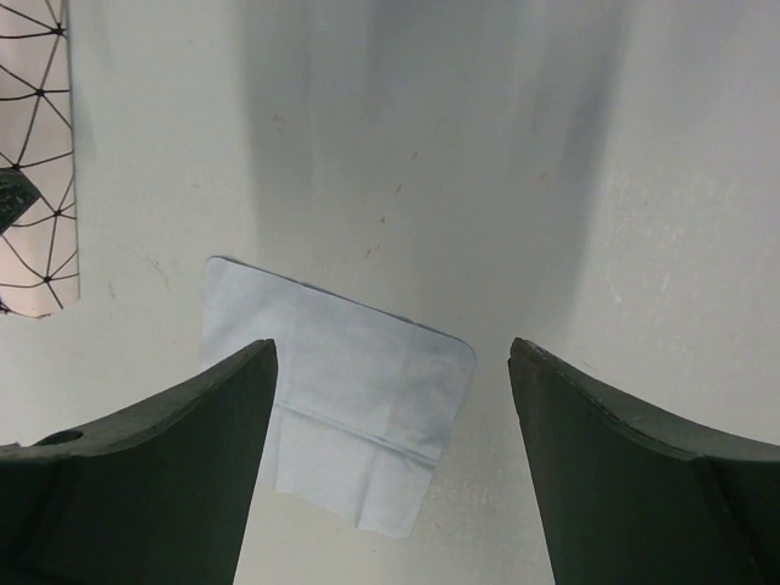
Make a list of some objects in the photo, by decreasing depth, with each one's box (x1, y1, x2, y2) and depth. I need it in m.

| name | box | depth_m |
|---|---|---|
| pink geometric patterned object | [0, 0, 79, 317] | 0.238 |
| folded white cloth | [202, 258, 475, 537] | 0.235 |

